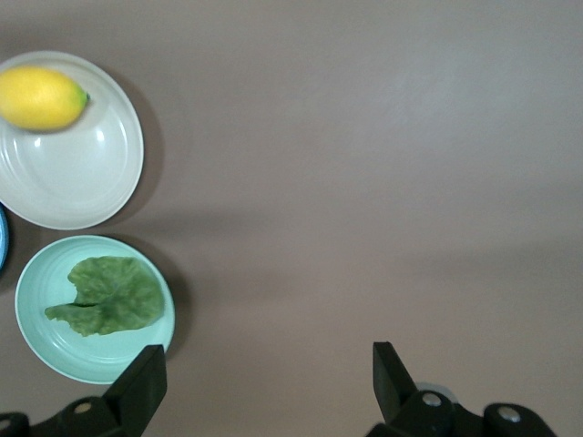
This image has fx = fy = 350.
The distance from the fingertips to the lemon at (41, 97) is 15 inches.
Relative to the camera, the lettuce at (114, 296) sits at a depth of 17 inches.
